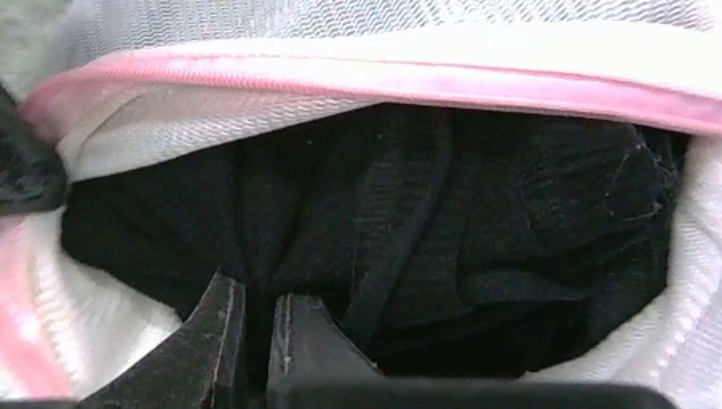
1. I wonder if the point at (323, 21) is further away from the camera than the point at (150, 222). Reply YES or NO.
NO
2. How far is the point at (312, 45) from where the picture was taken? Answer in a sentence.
The range from the camera to the point at (312, 45) is 12.1 centimeters.
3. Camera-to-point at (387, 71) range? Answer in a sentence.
Looking through the camera, the point at (387, 71) is about 11.4 centimeters away.
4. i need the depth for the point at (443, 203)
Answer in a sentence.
The distance between the camera and the point at (443, 203) comes out to 13.0 centimeters.
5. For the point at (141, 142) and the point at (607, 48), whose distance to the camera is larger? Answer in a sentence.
Ranking the point at (141, 142) and the point at (607, 48) by depth, the farther comes out as the point at (141, 142).
